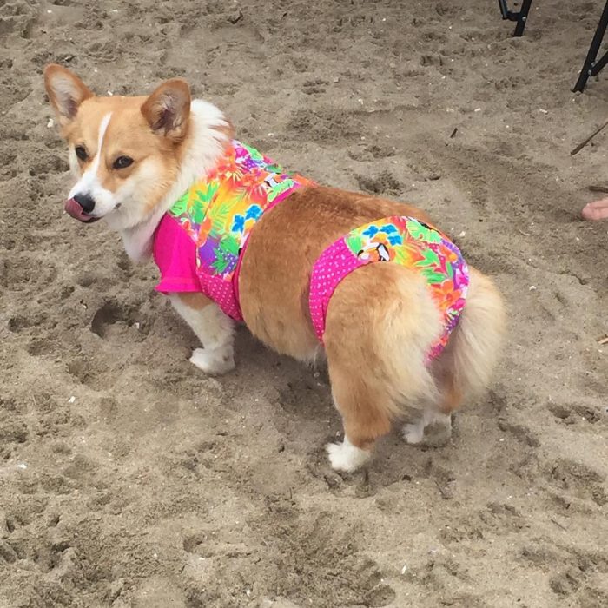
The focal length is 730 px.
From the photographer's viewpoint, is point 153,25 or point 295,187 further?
point 153,25

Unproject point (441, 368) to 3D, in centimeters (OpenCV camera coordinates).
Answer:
(47, 22, 248)

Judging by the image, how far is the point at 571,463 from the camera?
2.62 m

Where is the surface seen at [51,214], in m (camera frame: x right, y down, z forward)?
(-1.28, -0.45, 3.73)

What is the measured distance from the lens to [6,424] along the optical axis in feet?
8.89

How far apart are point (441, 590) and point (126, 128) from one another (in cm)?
186

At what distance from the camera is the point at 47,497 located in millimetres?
2441

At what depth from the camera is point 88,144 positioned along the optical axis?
262 centimetres

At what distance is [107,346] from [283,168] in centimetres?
150

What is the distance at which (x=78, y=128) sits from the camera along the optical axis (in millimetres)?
2682

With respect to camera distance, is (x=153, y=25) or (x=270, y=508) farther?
(x=153, y=25)

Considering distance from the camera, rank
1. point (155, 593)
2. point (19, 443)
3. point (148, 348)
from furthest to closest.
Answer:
point (148, 348) > point (19, 443) > point (155, 593)

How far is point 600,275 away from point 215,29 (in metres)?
3.34

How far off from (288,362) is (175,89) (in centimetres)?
122

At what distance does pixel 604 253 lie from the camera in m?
3.58

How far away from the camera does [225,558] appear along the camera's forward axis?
2.29 metres

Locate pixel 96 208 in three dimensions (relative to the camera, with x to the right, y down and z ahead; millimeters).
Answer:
(-734, -340, 2598)

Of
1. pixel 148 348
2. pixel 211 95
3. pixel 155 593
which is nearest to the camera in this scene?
pixel 155 593

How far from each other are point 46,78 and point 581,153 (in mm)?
2978

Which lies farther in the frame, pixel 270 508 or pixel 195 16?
pixel 195 16

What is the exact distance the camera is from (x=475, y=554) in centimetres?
232

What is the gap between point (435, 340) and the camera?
2.31 m

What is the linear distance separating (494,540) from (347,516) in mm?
480
